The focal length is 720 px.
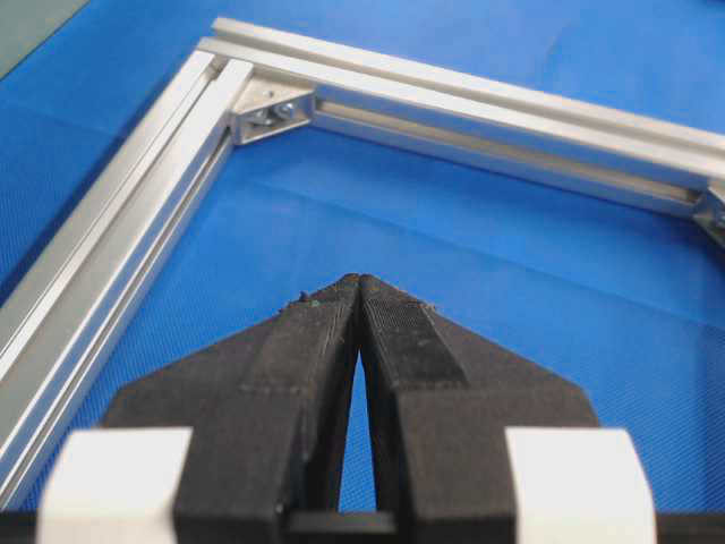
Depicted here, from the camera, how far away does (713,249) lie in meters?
0.321

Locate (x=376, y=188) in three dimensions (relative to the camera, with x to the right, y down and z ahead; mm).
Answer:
(12, -36, 328)

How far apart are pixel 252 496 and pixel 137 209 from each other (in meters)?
0.237

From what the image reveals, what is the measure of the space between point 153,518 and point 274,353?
33 mm

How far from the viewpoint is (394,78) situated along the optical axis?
13.46 inches

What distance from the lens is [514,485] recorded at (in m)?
0.063

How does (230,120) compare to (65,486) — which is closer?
(65,486)

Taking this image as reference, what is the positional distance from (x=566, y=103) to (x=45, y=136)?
0.792 ft

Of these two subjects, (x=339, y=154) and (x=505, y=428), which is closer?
(x=505, y=428)

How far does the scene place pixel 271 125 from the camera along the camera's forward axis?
1.109 feet

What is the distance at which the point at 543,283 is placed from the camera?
30.0 centimetres

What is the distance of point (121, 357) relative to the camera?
0.861ft

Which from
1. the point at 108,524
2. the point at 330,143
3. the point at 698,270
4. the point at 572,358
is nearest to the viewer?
the point at 108,524

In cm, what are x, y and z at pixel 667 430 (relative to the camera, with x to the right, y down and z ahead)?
(11.6, 5.9, 26.1)

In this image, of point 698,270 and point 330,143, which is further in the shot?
point 330,143

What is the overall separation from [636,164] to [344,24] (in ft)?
0.603

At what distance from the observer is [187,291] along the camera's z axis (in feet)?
0.930

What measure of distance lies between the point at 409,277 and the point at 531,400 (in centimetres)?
22.4

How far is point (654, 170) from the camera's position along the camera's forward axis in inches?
12.53

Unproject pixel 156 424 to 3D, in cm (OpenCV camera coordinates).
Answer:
(-1.9, 1.5, 7.1)

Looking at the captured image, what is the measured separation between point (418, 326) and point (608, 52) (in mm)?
362

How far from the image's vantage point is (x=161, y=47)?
0.383 meters

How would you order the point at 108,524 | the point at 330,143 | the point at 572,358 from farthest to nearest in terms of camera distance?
the point at 330,143 > the point at 572,358 > the point at 108,524
